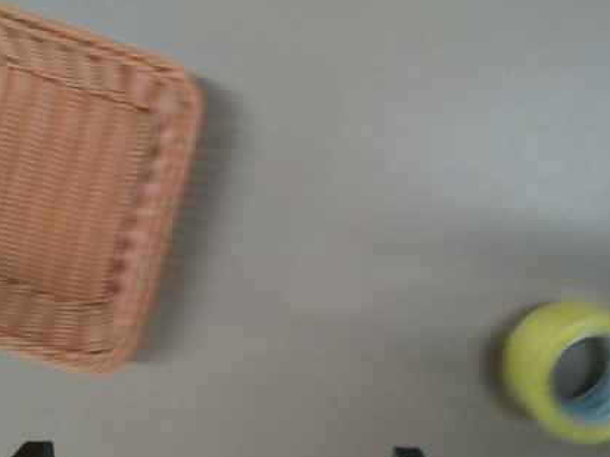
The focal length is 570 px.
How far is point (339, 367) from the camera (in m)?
0.51
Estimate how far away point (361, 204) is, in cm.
48.4
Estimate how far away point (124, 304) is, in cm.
44.8
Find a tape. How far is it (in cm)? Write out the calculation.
Position in the image: (603, 413)
Endpoints: (560, 438), (604, 308)
Size in the image = sqrt((604 - 560)^2 + (438 - 308)^2) = 137 px
Real size ≈ 11.3 cm
Depth = focal length * real size / size in the image = 570 * 11.3 / 137 = 47.0 cm
